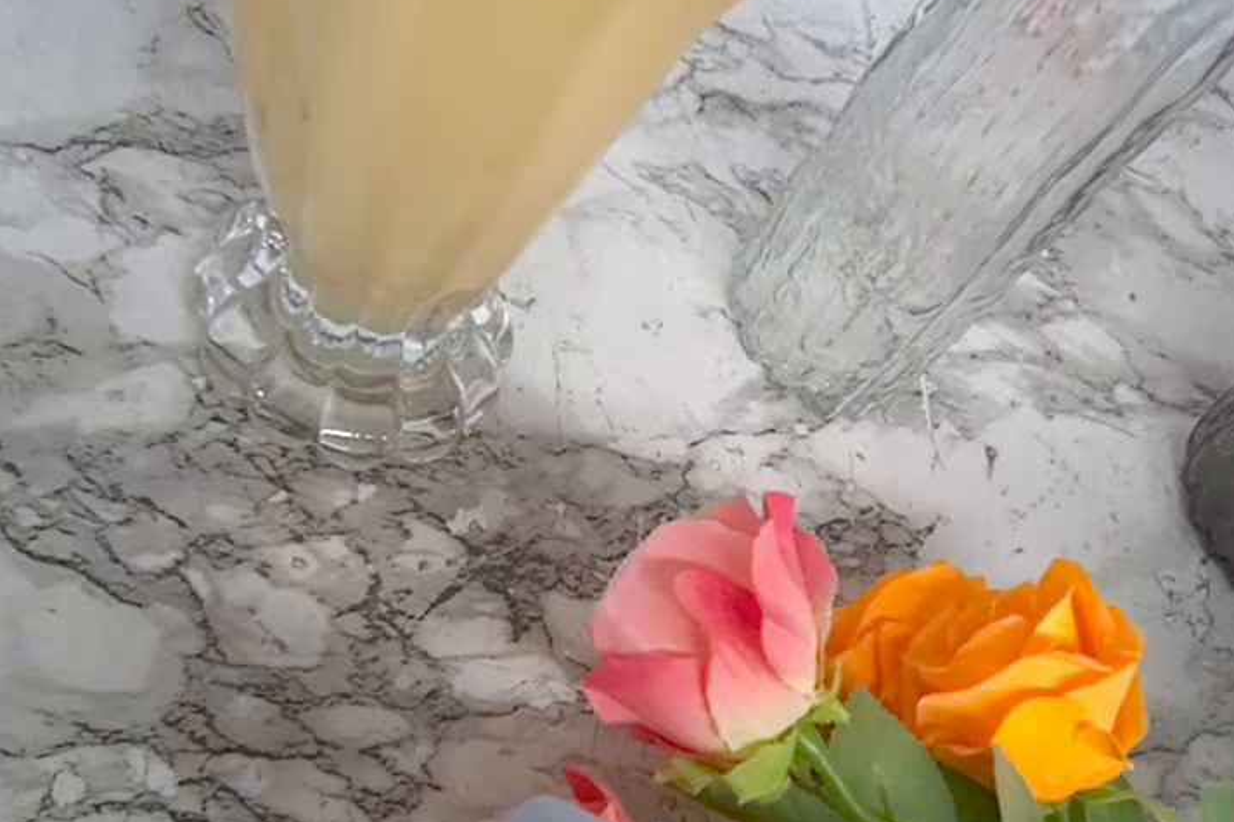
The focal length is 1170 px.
Q: With the gripper fingers opening to 2 centimeters, is the pink rose at (710, 625) too wide to fit between them?
1. Yes
2. No
A: 1.
Q: the spot where the orange rose at (1009, 675) is: what camera-relative move (left/right, up/down, forward/back) gets the pink rose at (710, 625) there?
1. right 7.3 centimeters, down 1.4 centimeters, forward 2.5 centimeters
2. left 7.3 centimeters, down 1.4 centimeters, forward 2.5 centimeters
A: 1.
